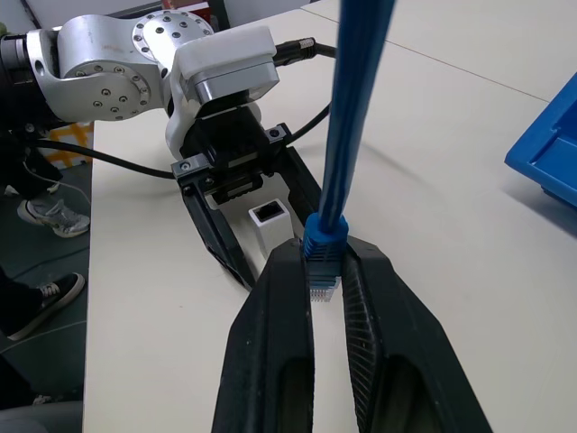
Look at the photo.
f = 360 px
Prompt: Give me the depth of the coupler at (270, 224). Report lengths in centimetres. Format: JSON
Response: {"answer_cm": 20.4}

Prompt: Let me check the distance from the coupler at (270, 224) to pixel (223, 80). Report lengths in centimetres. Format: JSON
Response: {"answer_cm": 8.0}

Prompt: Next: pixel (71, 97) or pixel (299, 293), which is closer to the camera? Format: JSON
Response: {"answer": "pixel (299, 293)"}

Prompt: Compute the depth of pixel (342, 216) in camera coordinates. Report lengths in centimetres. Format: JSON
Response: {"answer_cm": 8.6}

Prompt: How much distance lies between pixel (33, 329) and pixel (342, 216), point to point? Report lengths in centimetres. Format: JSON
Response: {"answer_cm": 126.3}

